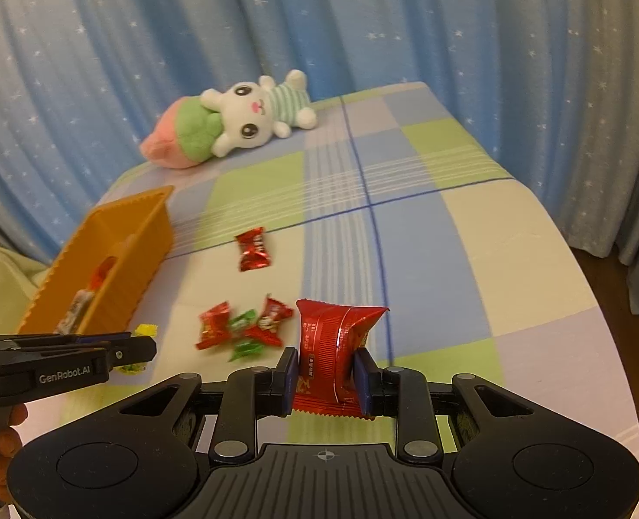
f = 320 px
1. Say which is nearer to the lens: point 151,411 or point 503,379. Answer in JSON.
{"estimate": "point 151,411"}
2. How far into the scene is point 283,345, counting from the camera in millimetres? Answer in JSON.
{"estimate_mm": 249}
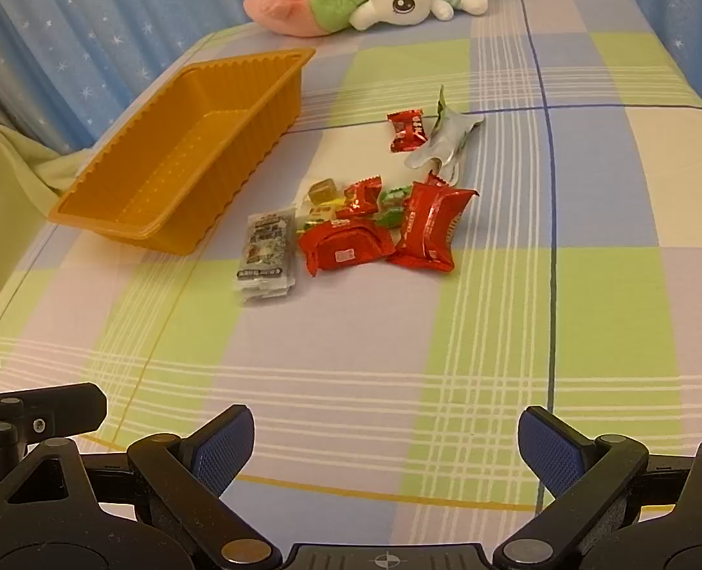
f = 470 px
3. Say which is nearer to the lens: point 403,213 or point 176,120. Answer in JSON.
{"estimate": "point 403,213"}
4. How far into the scene is point 328,192, counting from the camera in millimetres? Answer in JSON.
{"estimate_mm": 391}
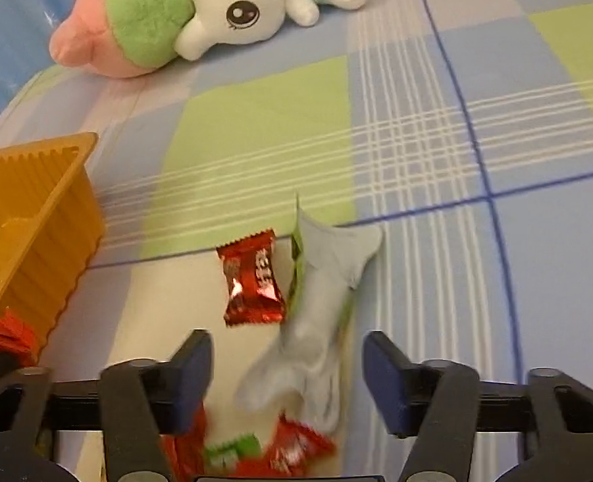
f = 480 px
5. Say which is nearer to the lens: point 199,281 or point 376,446. Answer in JSON.
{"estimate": "point 376,446"}
6. How far into the scene is point 234,165, counting from the camera in millimetres? Answer in JSON.
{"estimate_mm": 333}
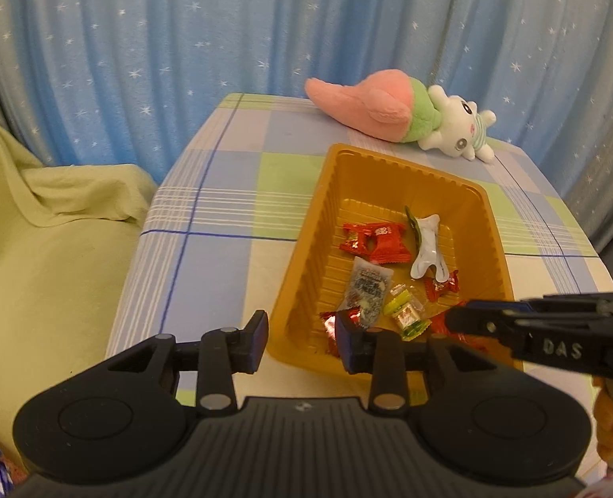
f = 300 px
7. Say which is nearer to the lens: point 422,281 or point 529,334. Answer in JSON.
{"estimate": "point 529,334"}
8. How far into the scene is point 291,9, counting from the camera in millimetres? Answer in JSON.
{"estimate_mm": 496}
